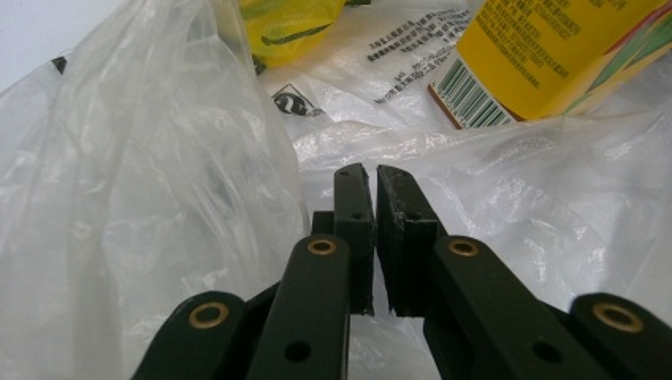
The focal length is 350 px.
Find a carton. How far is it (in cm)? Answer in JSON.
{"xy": [553, 54], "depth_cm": 10.1}
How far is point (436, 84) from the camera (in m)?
0.142
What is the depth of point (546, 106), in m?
0.111
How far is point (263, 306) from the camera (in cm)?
6.7
